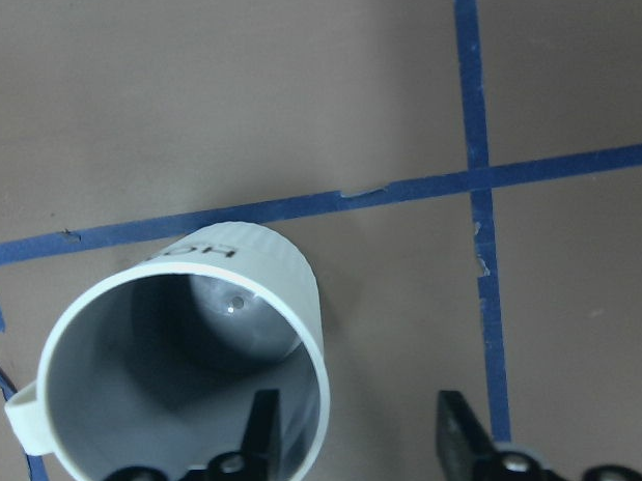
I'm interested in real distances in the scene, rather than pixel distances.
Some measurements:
**Question:** What's the as-the-crow-flies distance from the spot at (8, 148) to the spot at (554, 130)? A rough figure will do. Tell me briefly.
**Answer:** Straight line: 244 millimeters.

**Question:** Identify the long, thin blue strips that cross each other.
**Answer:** They look like strips of blue tape stuck to the surface.

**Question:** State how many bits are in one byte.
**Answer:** Eight bits

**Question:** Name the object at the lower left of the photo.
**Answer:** It is a white mug with a grey inside, seen from its open end.

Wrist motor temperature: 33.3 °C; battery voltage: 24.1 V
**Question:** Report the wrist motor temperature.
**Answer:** The wrist motor temperature is 33.3 °C.

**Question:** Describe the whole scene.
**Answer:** A white mug with a grey inside lies near dark gripper parts on a brownish-grey surface. Strips of blue tape cross the surface, and the tape is torn or worn in a few places.

**Question:** What's the length of the vector from the spot at (333, 71) to the cup at (235, 251)? A rough figure will do. Tell me briefly.
**Answer:** Somewhere around 98 millimeters.

**Question:** I need the actual distance from the spot at (114, 46) to the spot at (561, 22), not the on-screen one. A rough figure will do. Tell me briefly.
**Answer:** About 191 millimeters apart.

